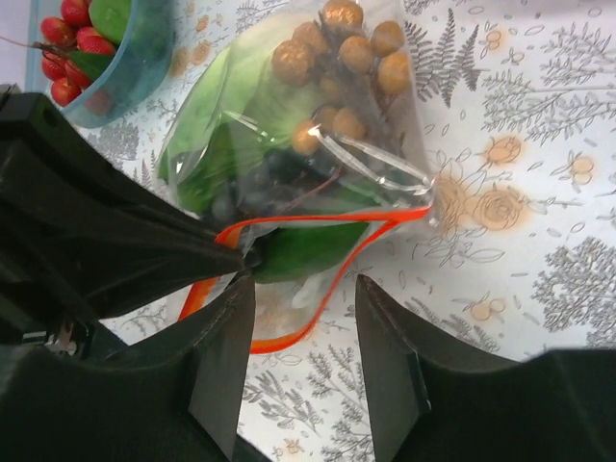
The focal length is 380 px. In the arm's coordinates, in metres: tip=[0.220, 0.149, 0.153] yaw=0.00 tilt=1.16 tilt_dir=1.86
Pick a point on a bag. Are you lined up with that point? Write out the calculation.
Bag: at (294, 151)
Where the gripper would land if lowered vertically: (417, 295)
Offset right in the image ≈ -0.024 m
Offset up in the image ≈ 0.071 m
Image right, in the arm's axes = (cos(yaw), sin(yaw)) = (cos(0.00), sin(0.00)) = (1.000, 0.000)
Image up, in the arm's axes = (-sin(yaw), cos(yaw)) = (0.000, 1.000)
Move = offset right × image right + offset up × image up = -0.024 × (1.000, 0.000) + 0.071 × (0.000, 1.000) = (-0.024, 0.071) m
Goal = tip + move = (0.220, 0.149) + (-0.024, 0.071) = (0.196, 0.220) m
Distance to move = √((-0.024)² + 0.071²) = 0.075 m
Lined up (within 0.02 m)? 0.075 ≥ 0.02, so no
